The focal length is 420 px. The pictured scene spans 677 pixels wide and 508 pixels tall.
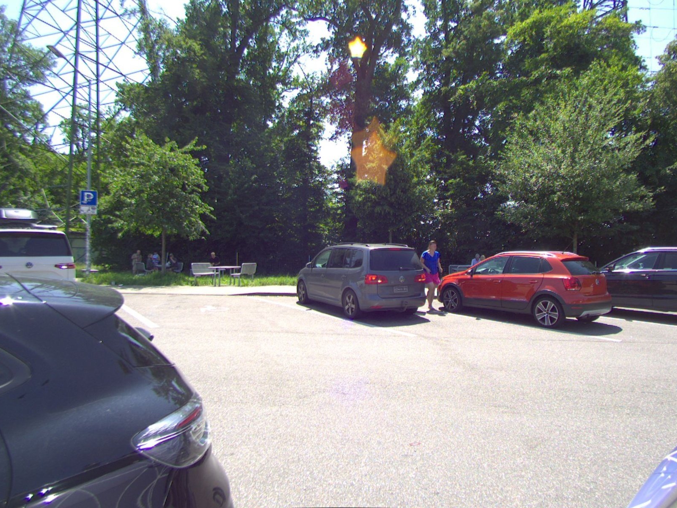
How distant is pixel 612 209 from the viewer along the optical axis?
17.0 metres

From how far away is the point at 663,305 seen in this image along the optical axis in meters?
9.10

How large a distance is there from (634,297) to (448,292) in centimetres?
409

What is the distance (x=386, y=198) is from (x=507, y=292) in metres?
9.45

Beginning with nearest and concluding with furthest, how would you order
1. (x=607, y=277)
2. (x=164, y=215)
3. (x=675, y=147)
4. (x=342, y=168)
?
(x=607, y=277) → (x=164, y=215) → (x=675, y=147) → (x=342, y=168)

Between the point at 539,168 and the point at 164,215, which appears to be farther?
the point at 164,215

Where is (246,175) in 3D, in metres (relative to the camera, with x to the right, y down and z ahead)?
(-6.06, -4.95, 27.58)

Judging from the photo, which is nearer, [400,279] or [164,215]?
[400,279]

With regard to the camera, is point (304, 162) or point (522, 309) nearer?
point (522, 309)

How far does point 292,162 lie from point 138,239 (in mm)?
12880

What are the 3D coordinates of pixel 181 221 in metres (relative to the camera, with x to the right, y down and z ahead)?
(-6.79, -1.34, 18.24)

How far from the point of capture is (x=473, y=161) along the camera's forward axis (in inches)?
1016

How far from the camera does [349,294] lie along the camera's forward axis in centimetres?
938

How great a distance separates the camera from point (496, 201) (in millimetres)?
23994

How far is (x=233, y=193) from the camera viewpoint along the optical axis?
26.3 meters

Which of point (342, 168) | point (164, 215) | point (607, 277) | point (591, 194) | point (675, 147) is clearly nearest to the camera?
point (607, 277)

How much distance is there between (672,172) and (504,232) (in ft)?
27.3

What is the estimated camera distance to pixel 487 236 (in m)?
24.9

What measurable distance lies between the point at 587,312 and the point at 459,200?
19.2m

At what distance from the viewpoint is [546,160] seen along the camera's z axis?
1713 centimetres

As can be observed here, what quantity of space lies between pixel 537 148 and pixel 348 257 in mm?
11857

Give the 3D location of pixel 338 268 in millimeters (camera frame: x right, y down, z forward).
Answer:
(-2, 328, 9782)

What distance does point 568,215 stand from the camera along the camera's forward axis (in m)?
17.0
